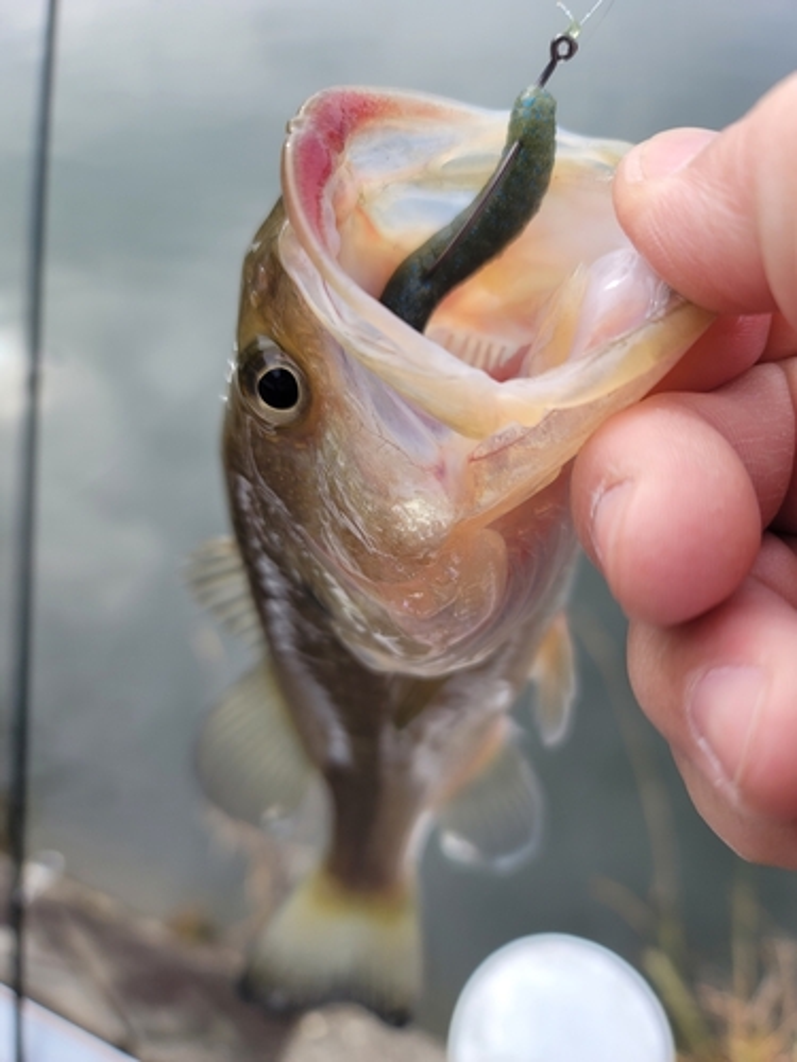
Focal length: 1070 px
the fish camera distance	0.142 meters
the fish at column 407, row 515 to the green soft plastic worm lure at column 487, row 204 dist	0.041 meters
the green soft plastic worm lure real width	0.007 meters
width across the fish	0.049 meters
